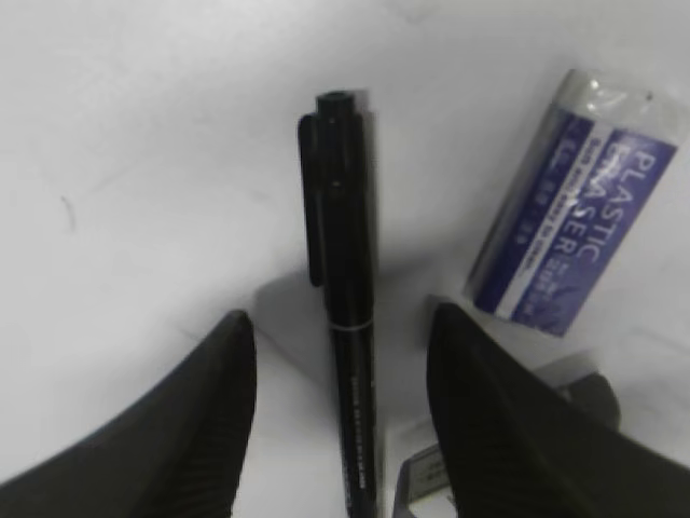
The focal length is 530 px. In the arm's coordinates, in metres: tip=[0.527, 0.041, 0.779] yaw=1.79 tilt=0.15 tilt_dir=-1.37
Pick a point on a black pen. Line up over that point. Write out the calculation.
Black pen: at (343, 216)
Going straight down, the gripper lands at: (342, 350)
Offset right in the picture ≈ 0.002 m
Offset up in the picture ≈ 0.034 m
Picture right, in the arm's axes = (cos(yaw), sin(yaw)) = (cos(1.79), sin(1.79)) = (-0.217, 0.976)
Picture up, in the arm's axes = (-sin(yaw), cos(yaw)) = (-0.976, -0.217)
Move = offset right × picture right + offset up × picture up = 0.002 × (-0.217, 0.976) + 0.034 × (-0.976, -0.217) = (-0.034, -0.005) m
Target = tip + move = (0.527, 0.041) + (-0.034, -0.005) = (0.493, 0.036) m
Distance to move = √((-0.034)² + (-0.005)²) = 0.034 m
Lined up before the move (within 0.02 m)? 0.034 ≥ 0.02, so no
